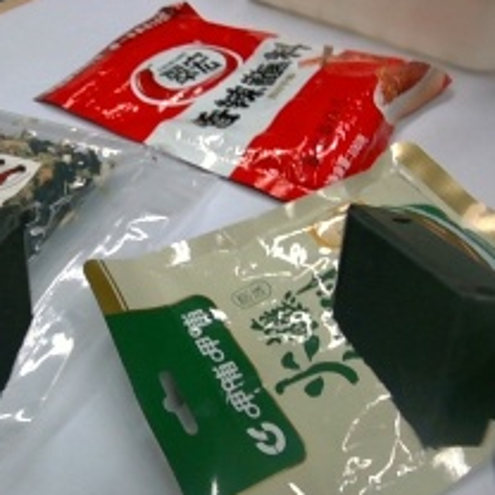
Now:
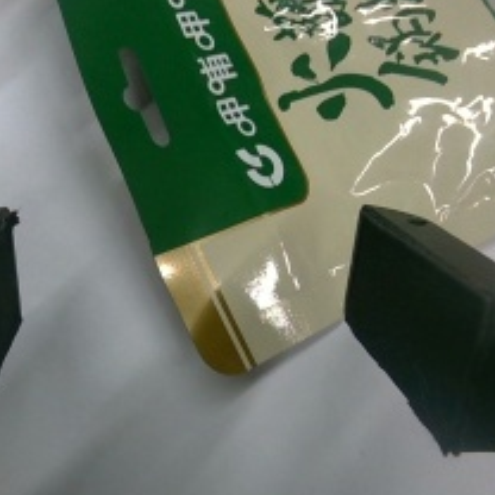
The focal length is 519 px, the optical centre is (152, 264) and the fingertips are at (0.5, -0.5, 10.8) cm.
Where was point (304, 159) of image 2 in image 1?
[300, 429]
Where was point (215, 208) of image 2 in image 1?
[235, 474]
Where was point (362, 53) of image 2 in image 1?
[329, 347]
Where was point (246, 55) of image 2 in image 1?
[247, 360]
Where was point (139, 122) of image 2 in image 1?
[175, 419]
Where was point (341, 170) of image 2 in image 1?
[330, 434]
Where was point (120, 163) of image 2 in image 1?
[162, 447]
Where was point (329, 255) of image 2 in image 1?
out of view
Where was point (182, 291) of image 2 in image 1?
out of view
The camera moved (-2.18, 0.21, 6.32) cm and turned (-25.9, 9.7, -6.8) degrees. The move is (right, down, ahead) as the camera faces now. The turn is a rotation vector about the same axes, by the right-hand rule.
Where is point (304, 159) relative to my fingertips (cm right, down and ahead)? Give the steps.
Same point in image 1: (300, 429)
Lens distortion: small
With the camera's turn undone = (300, 429) rotated by (25.9, -9.7, 6.8) degrees = (198, 197)
Parallax in x = 198 - 304 = -106 px
Pixels from centre = 198 - 152 = 46 px
Depth = (focal length * move right - pixels from centre * move ahead) / parallax = (519 * (-2.18) - 46 * 6.32) / (-106) = (-1131.42 - 290.72) / (-106) = -1422.14 / (-106) = 13.4 cm
Right of the camera = (x - centre x) * depth / focal length = (304 - 152) * 13.4 / 519 = 3.9 cm
Down from the camera = (y - centre y) * depth / focal length = (159 - 264) * 13.4 / 519 = -2.7 cm
Offset = (right, down, depth) - fingertips = (3.9, -2.7, 13.4) - (0.5, -0.5, 10.8) = (3.4, -2.2, 2.6) cm
Between the fingers? no
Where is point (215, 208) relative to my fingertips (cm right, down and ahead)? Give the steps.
Same point in image 1: (235, 474)
Lens distortion: small
With the camera's turn undone = (235, 474) rotated by (25.9, -9.7, 6.8) degrees = (133, 231)
Parallax in x = 133 - 215 = -82 px
Pixels from centre = 133 - 152 = -19 px
Depth = (focal length * move right - pixels from centre * move ahead) / parallax = (519 * (-2.18) - (-19) * 6.32) / (-82) = (-1131.42 - (-120.08)) / (-82) = -1011.34 / (-82) = 12.3 cm
Right of the camera = (x - centre x) * depth / focal length = (215 - 152) * 12.3 / 519 = 1.5 cm
Down from the camera = (y - centre y) * depth / focal length = (208 - 264) * 12.3 / 519 = -1.3 cm
Offset = (right, down, depth) - fingertips = (1.5, -1.3, 12.3) - (0.5, -0.5, 10.8) = (1.0, -0.8, 1.5) cm
Between the fingers? no
